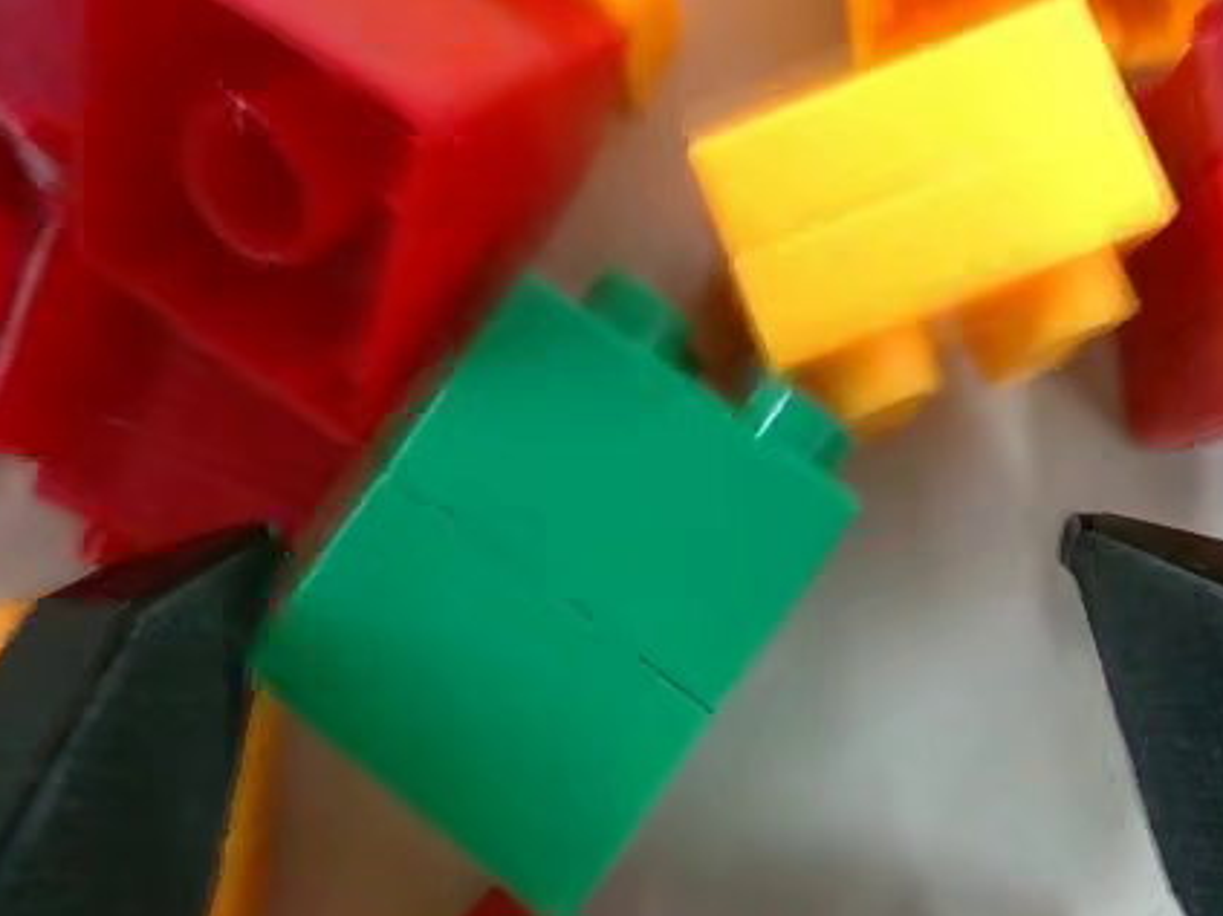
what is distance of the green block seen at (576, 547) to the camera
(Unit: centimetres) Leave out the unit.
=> 8.6
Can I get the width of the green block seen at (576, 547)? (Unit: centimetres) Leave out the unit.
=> 3.1
